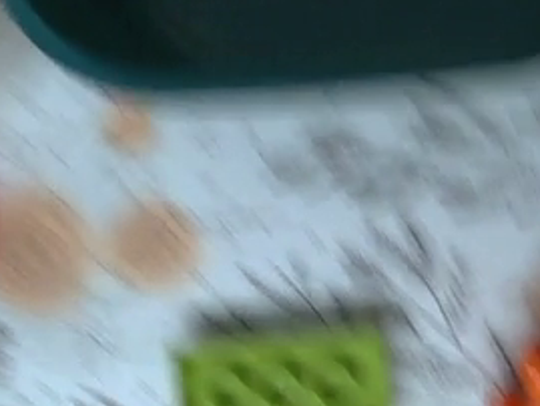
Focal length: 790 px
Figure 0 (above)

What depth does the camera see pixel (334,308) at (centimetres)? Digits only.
23.6
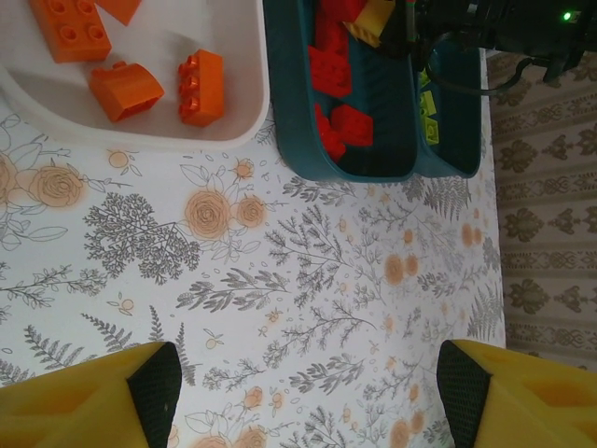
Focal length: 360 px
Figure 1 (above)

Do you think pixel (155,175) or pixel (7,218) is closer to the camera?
pixel (7,218)
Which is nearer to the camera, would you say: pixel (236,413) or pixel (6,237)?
pixel (6,237)
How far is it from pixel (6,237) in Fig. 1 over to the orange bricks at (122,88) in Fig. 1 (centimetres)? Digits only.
11.4
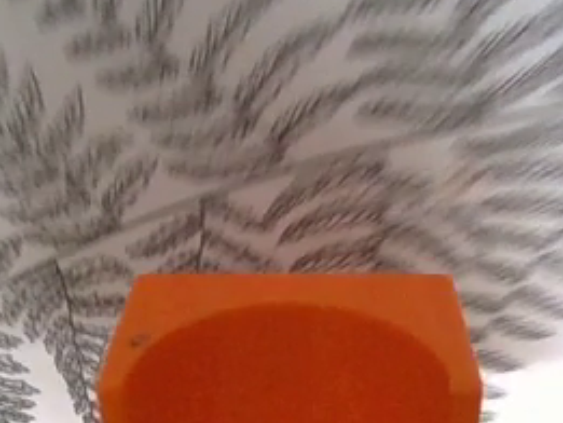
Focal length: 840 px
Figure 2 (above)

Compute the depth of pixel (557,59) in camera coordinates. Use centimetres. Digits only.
9.9
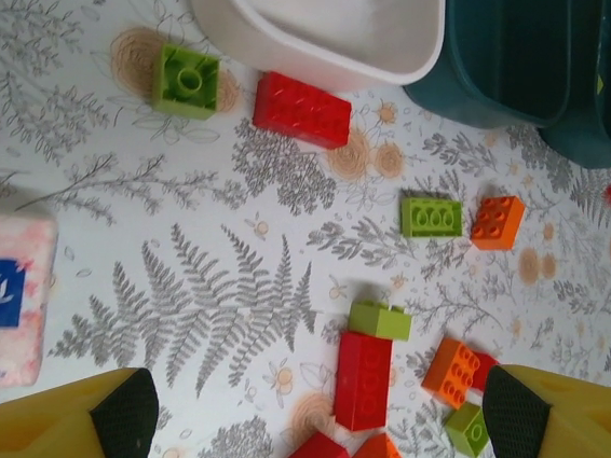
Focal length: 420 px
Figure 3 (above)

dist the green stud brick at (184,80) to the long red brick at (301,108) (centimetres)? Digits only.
7.4
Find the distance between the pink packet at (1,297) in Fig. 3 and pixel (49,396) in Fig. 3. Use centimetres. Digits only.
12.8
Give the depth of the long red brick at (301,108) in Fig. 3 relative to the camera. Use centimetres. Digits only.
27.1
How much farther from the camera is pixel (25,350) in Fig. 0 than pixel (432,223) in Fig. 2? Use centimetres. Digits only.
15.0
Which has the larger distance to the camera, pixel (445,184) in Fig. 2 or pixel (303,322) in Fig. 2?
pixel (445,184) in Fig. 2
